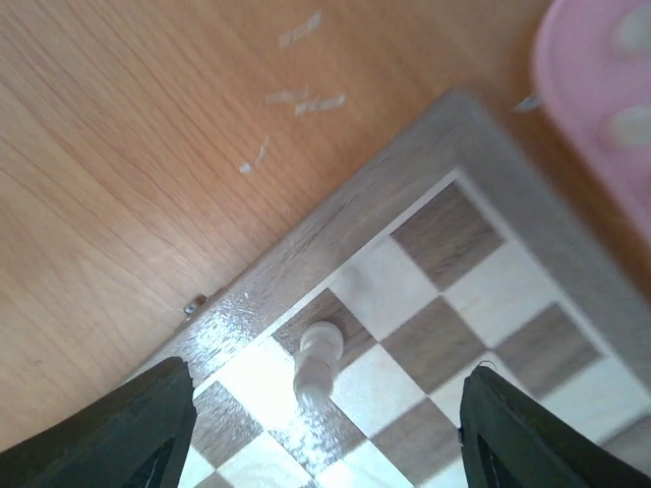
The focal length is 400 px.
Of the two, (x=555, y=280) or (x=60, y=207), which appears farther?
(x=60, y=207)

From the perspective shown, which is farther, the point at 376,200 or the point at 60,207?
the point at 60,207

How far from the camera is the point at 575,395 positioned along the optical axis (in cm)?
15.4

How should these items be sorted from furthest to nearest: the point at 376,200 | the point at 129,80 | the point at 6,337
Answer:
the point at 6,337
the point at 129,80
the point at 376,200

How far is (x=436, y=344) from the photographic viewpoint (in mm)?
154

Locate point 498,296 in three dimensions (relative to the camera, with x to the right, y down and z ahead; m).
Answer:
(0.065, 0.020, 0.149)

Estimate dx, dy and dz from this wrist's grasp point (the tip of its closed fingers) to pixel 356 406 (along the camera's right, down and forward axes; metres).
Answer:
(0.011, 0.032, 0.066)

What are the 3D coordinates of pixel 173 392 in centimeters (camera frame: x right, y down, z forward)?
(-3.2, 3.1, 8.2)

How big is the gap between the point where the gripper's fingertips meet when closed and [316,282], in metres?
0.061

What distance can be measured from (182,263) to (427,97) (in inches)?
5.06

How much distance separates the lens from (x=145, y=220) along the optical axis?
179 millimetres

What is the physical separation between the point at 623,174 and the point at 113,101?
0.214 meters

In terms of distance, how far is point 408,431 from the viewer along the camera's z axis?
0.530 feet

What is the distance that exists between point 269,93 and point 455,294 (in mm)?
110

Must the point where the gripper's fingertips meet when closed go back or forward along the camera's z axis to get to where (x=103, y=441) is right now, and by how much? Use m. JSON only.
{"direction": "back", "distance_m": 0.036}

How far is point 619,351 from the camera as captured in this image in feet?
0.489

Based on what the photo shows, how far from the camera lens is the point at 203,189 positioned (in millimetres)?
174

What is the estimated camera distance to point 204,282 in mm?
182

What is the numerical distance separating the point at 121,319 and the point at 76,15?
134 millimetres

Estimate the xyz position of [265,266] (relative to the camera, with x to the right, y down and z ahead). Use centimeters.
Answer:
(-2.3, 0.9, 15.3)

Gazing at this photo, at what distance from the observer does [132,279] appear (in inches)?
7.26

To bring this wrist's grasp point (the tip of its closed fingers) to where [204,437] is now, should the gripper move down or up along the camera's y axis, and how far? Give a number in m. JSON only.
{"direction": "down", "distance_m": 0.049}

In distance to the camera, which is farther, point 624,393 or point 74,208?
point 74,208

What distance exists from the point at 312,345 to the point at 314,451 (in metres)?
0.058

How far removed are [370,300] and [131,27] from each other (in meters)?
0.149

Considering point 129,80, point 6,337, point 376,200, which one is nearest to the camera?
point 376,200

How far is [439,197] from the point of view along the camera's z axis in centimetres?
14.4
